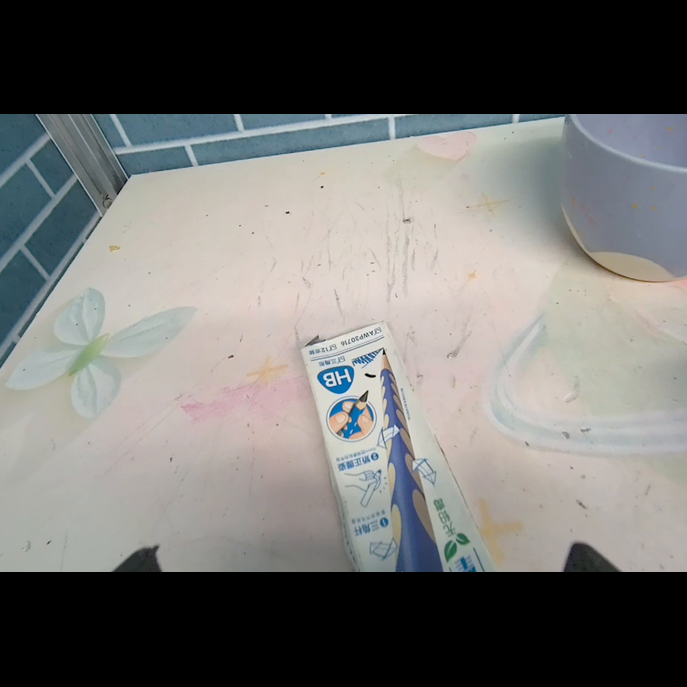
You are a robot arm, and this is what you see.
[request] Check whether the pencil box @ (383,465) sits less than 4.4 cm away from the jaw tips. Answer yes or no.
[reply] No
